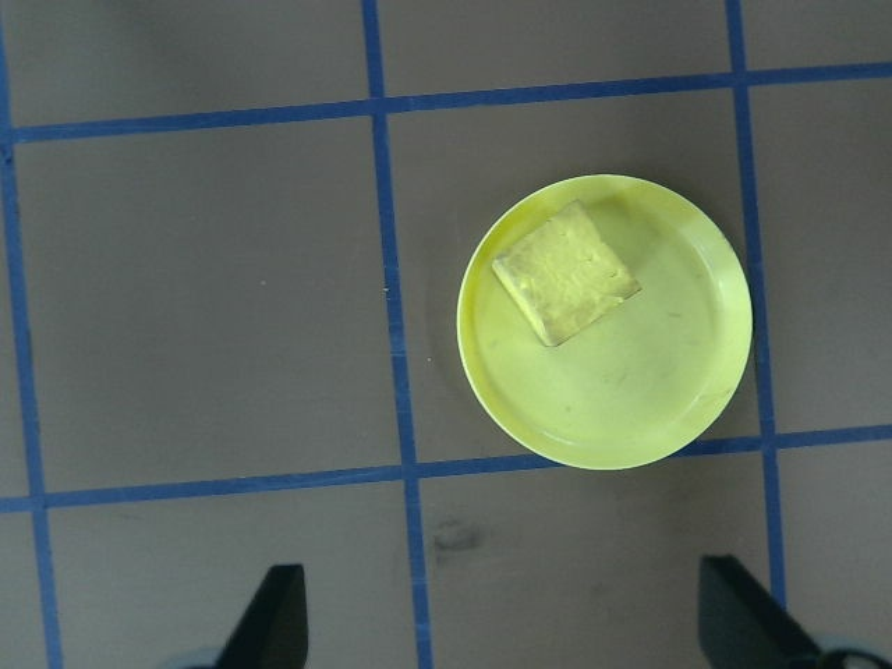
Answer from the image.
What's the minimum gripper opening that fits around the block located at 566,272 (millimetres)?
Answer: 61 mm
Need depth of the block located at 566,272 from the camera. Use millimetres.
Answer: 359 mm
